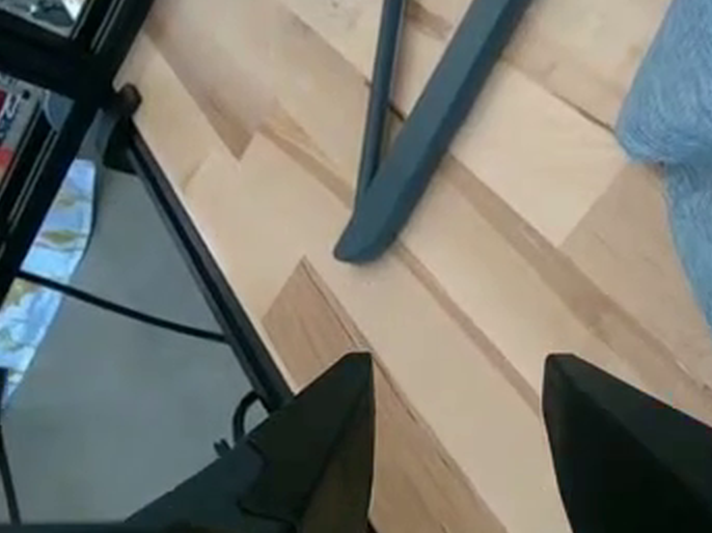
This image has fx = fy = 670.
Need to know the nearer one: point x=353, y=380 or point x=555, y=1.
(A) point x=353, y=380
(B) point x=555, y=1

A

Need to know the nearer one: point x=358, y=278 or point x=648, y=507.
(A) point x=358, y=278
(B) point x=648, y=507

B

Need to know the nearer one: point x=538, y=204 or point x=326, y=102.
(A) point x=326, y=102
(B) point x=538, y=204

B

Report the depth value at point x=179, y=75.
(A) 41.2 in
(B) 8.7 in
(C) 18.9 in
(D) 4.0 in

C

